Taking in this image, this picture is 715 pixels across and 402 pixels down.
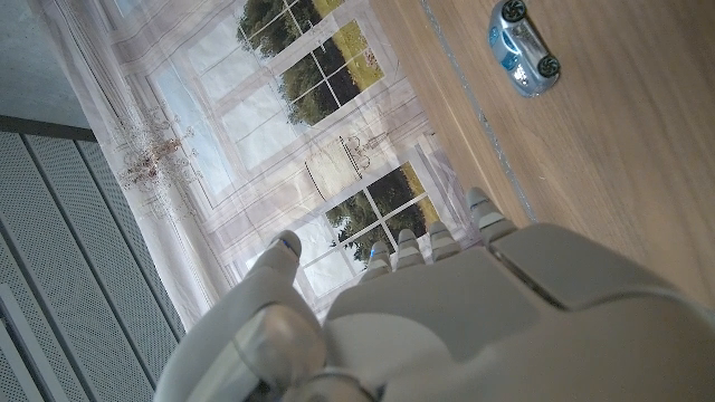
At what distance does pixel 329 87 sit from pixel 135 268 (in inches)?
49.32

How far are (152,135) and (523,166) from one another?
83.5 centimetres

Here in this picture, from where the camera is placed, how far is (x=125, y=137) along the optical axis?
0.67 m

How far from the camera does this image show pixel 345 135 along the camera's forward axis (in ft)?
1.91

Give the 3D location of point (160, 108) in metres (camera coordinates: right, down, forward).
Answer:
(-0.520, -0.252, 0.650)

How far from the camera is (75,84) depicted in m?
0.68

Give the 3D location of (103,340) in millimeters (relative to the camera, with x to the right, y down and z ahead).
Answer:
(-1010, 461, 979)

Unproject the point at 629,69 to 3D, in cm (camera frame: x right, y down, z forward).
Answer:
(15.0, -7.3, 13.7)

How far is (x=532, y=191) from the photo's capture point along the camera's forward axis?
0.942 feet

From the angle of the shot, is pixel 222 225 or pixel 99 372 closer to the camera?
pixel 222 225

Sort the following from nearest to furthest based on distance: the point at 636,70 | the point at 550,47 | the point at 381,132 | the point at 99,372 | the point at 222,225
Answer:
the point at 636,70, the point at 550,47, the point at 381,132, the point at 222,225, the point at 99,372

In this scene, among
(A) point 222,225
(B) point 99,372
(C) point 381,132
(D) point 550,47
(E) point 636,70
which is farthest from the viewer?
(B) point 99,372

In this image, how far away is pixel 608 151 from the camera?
0.562 ft

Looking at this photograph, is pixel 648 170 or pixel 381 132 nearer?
pixel 648 170

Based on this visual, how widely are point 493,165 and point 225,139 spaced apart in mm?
604

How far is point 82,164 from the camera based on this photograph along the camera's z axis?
1187mm

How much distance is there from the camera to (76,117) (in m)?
1.22

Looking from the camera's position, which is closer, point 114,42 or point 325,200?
point 325,200

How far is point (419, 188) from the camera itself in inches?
22.33

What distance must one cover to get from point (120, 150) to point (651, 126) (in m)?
0.97

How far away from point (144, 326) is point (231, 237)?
877mm

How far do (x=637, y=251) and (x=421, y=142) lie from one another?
16.44 inches

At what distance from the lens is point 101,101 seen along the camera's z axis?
2.199 ft
